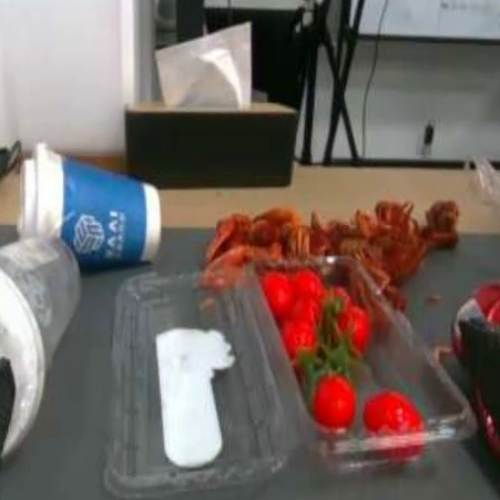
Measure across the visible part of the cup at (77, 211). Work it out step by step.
True span ≈ 12.9 cm
Edge pixels: (21, 190), (159, 242)
Apparent span = √((159 − 21)² + (242 − 190)²) = 147 px
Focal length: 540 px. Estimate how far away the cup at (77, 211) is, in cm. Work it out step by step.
Distance from the camera = focal length × true span / apparent span = 540 × 12.9 / 147 = 47.4 cm
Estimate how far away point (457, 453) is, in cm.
32.5
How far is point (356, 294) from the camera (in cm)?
45.7
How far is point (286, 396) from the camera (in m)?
0.317
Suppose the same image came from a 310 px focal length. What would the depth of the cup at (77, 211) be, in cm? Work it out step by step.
Distance from the camera = focal length × true span / apparent span = 310 × 12.9 / 147 = 27.2 cm
